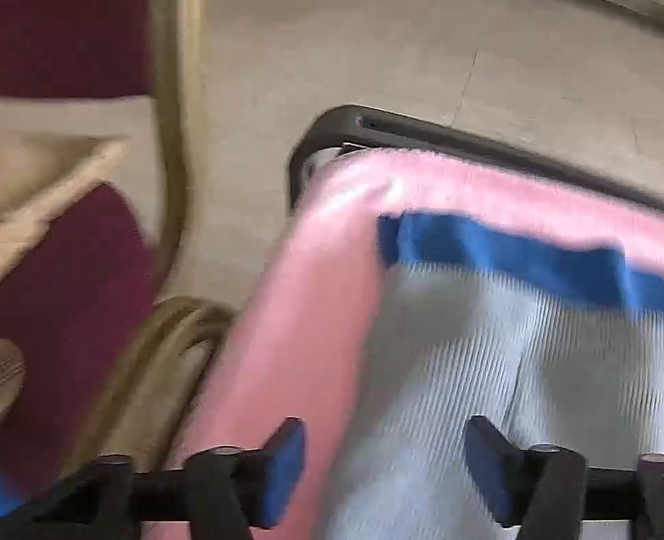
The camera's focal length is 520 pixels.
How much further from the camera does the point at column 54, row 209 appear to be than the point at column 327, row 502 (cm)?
4.4 centimetres
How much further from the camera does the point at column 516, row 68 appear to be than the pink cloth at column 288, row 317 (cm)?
99.5 centimetres
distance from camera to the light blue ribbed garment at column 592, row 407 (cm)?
24.3 centimetres
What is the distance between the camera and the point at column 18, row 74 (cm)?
27.2 centimetres
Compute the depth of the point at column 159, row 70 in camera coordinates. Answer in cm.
25.1 centimetres
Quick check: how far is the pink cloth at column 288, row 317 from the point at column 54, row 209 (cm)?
14.8 centimetres
